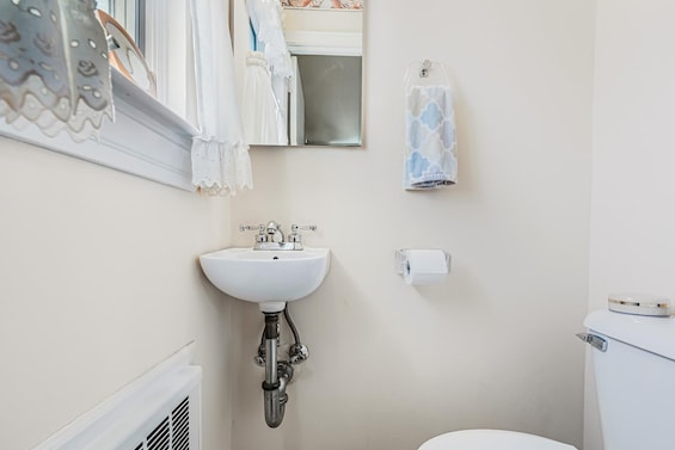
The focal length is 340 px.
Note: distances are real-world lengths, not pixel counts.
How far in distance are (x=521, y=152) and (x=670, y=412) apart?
2.82ft

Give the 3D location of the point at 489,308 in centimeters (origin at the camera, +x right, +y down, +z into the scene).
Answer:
(56, 31, 122)

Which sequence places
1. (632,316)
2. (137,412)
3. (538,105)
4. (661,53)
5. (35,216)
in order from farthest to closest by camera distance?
(538,105), (661,53), (632,316), (137,412), (35,216)

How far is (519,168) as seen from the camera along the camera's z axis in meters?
1.22

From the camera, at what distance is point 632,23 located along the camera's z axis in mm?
1053

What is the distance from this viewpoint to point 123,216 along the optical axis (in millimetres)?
642

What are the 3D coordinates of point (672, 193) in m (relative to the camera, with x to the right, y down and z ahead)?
(0.93, -0.09, 0.90)

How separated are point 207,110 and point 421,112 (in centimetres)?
67

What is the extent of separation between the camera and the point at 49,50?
35 cm

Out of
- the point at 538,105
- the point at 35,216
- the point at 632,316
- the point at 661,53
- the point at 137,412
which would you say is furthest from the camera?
the point at 538,105

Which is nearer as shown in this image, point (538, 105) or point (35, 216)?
point (35, 216)

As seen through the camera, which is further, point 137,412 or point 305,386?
point 305,386

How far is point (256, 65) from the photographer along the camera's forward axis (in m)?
1.21

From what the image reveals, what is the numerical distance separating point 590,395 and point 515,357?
0.30 m

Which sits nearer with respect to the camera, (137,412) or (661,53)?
(137,412)

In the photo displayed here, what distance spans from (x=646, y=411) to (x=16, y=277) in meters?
1.17

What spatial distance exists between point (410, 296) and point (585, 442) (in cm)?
85

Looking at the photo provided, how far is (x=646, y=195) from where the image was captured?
3.20 feet

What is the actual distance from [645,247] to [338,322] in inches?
39.2

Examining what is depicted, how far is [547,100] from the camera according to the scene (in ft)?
4.00

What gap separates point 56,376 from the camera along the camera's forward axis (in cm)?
50

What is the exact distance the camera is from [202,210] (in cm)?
100

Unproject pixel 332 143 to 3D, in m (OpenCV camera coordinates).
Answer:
(-0.01, -0.29, 1.22)
